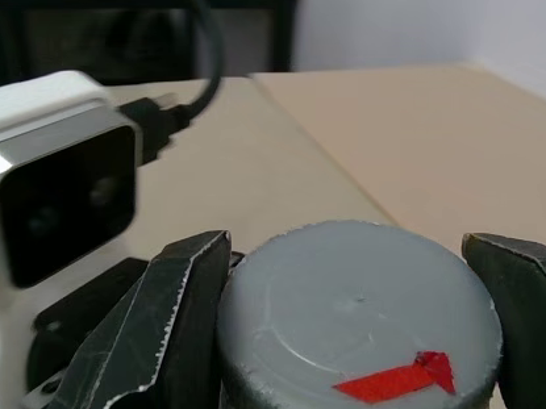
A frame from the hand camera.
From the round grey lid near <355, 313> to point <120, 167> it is 88mm.
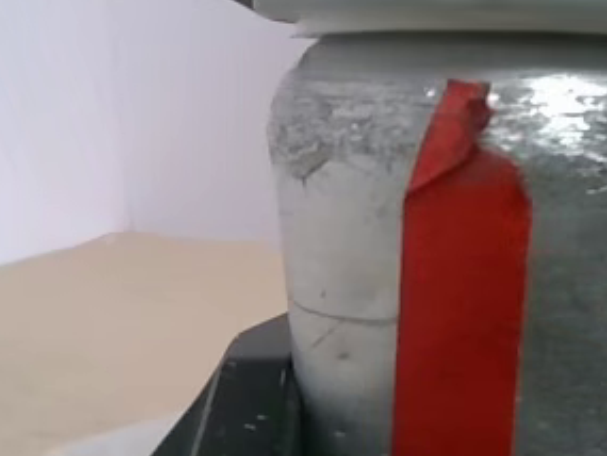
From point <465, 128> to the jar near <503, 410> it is 22mm.
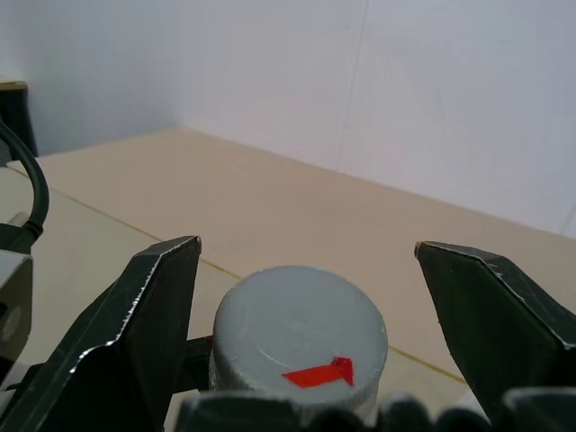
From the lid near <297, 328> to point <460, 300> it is 38mm.
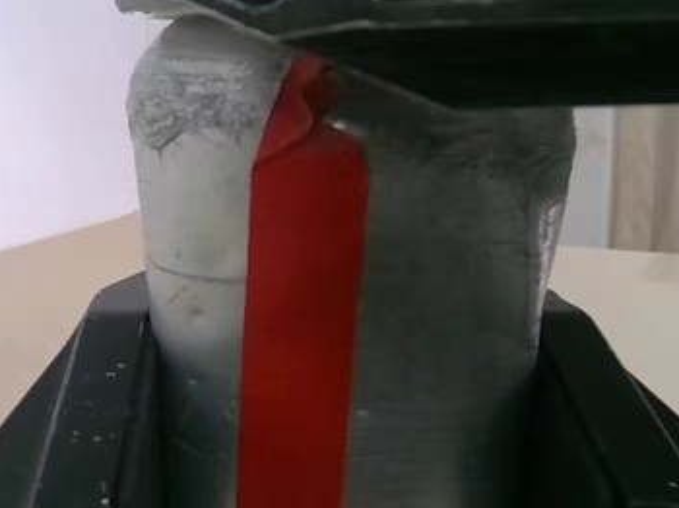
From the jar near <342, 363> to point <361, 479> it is 12mm.
